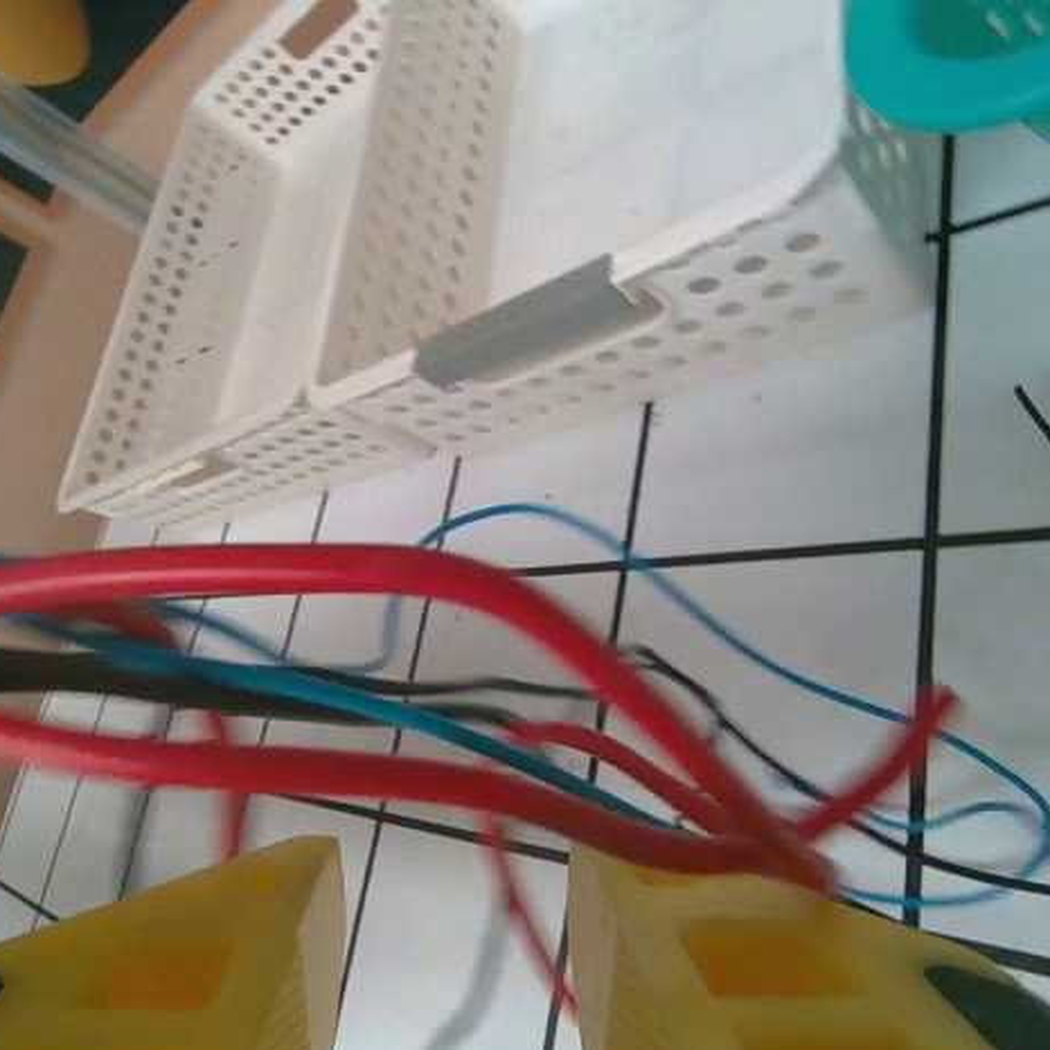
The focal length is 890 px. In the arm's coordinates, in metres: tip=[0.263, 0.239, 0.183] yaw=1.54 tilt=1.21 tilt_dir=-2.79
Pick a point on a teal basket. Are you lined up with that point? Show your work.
Teal basket: at (940, 66)
Going straight down, the gripper lands at: (1011, 1005)
Error right in the picture ≈ 0.073 m, after correcting for the viewing angle (in raw pixels, the point is left of the landing spot)
Error up in the picture ≈ 0.139 m
Picture right, in the arm's axes = (cos(yaw), sin(yaw)) = (cos(1.54), sin(1.54)) = (0.031, 1.000)
Picture up, in the arm's axes = (-sin(yaw), cos(yaw)) = (-1.000, 0.031)
Move = error right · picture right + error up · picture up = 0.073 · (0.031, 1.000) + 0.139 · (-1.000, 0.031) = (-0.137, 0.077) m
Target = tip + move = (0.263, 0.239) + (-0.137, 0.077) = (0.126, 0.316) m
Length of the move = √((-0.137)² + 0.077²) = 0.157 m
Lined up (within 0.02 m)? 0.157 ≥ 0.02, so no
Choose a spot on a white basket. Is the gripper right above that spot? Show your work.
White basket: at (620, 203)
Going straight down, the gripper lands at: (1011, 1005)
Error right in the picture ≈ -0.040 m
Error up in the picture ≈ 0.306 m
Picture right, in the arm's axes = (cos(yaw), sin(yaw)) = (cos(1.54), sin(1.54)) = (0.031, 1.000)
Picture up, in the arm's axes = (-sin(yaw), cos(yaw)) = (-1.000, 0.031)
Move = error right · picture right + error up · picture up = -0.040 · (0.031, 1.000) + 0.306 · (-1.000, 0.031) = (-0.307, -0.031) m
Target = tip + move = (0.263, 0.239) + (-0.307, -0.031) = (-0.044, 0.208) m
Length of the move = √((-0.307)² + (-0.031)²) = 0.309 m
Lined up (within 0.02 m)? 0.309 ≥ 0.02, so no
